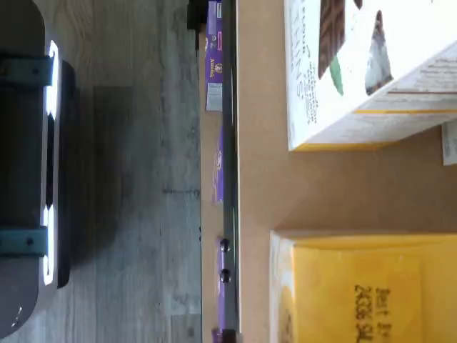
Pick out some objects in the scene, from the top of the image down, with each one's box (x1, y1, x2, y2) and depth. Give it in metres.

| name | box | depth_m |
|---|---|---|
| white food box | [284, 0, 457, 151] | 0.142 |
| purple box | [205, 1, 223, 111] | 0.717 |
| purple box | [213, 129, 224, 203] | 0.748 |

